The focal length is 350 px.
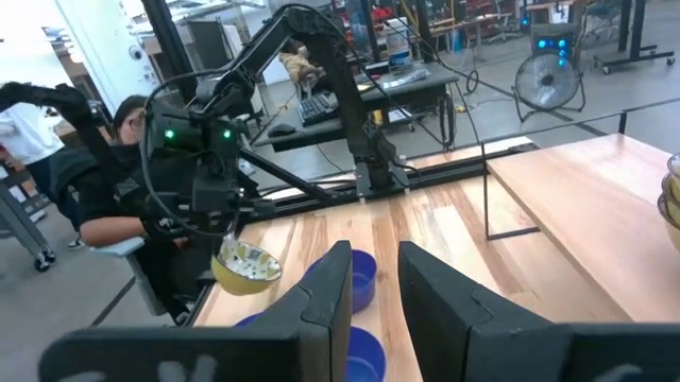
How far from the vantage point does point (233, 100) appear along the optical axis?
510mm

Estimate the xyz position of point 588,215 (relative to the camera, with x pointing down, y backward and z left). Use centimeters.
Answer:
(2.3, -34.8, -25.3)

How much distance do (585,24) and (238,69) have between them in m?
4.520

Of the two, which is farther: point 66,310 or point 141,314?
point 66,310

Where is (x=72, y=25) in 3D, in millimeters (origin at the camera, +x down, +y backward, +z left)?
(-1600, -3240, 2554)

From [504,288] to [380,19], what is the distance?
4.564 ft

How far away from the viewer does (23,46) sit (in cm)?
331.2

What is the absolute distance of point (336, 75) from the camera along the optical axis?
68.2 centimetres

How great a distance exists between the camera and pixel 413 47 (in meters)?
1.534

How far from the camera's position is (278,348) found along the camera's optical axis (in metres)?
0.035

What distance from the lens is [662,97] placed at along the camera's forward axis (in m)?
2.942

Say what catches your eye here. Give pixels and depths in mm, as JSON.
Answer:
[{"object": "bowl", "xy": [247, 267], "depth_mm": 566}]

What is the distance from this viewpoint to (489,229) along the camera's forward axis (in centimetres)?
60.6

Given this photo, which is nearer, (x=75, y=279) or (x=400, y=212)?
(x=400, y=212)

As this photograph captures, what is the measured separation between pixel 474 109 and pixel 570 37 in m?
1.096

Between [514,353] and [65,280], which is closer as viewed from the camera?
[514,353]

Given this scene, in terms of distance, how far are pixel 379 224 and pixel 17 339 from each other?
2683mm

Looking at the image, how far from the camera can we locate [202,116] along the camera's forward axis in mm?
487
